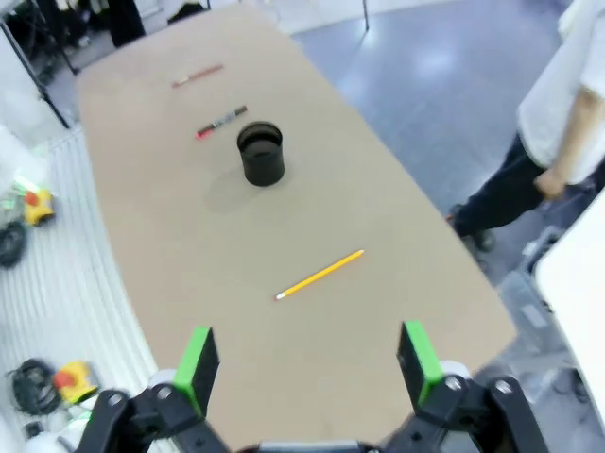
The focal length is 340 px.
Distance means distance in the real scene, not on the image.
Prompt: Tell me the distance between pixel (198, 226) and pixel (91, 296).
Response: Just about 36.1 centimeters.

Prompt: From the camera, how far is pixel (499, 397)?
Response: The depth is 8.3 centimeters.

Prompt: What distance separates pixel (332, 25) from the camera?
Response: I'd say 225.8 centimeters.

Prompt: In three-dimensional space, how far apart are pixel (40, 321) and pixel (332, 25)?
Response: About 257.0 centimeters apart.

Prompt: What's the spatial distance between pixel (176, 221) and pixel (499, 397)?
Response: Estimated: 63.1 centimeters.

